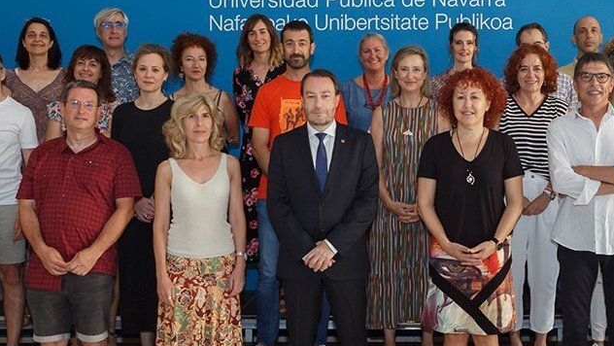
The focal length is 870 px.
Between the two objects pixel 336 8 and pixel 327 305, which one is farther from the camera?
pixel 336 8

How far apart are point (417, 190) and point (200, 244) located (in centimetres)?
100

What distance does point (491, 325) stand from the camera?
372 centimetres

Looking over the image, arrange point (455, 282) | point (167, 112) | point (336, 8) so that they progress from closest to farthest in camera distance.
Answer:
point (455, 282) < point (167, 112) < point (336, 8)

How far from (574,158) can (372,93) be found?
121 centimetres

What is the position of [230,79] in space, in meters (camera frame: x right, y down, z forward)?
(-0.53, -0.66, 6.19)

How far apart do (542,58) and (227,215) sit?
1.65 metres

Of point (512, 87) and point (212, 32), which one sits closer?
point (512, 87)

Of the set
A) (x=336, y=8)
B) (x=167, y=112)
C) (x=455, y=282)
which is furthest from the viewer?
(x=336, y=8)

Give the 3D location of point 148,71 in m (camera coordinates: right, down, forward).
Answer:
(-0.79, -0.51, 4.39)

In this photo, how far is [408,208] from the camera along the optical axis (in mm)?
4178

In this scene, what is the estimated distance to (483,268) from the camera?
12.2 feet

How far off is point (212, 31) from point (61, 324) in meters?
2.63

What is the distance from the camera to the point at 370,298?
4.40 metres

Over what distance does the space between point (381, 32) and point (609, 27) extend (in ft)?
5.14

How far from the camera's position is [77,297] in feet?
13.2

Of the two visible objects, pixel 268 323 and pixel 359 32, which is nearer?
pixel 268 323

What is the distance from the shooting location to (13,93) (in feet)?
16.1

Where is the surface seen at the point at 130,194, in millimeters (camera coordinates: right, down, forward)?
(-808, 99, 4084)

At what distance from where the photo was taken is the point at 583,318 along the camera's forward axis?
3.79m

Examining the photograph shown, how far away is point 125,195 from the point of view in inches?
160

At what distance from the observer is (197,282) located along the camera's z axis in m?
3.94

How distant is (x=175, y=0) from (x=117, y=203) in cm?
238
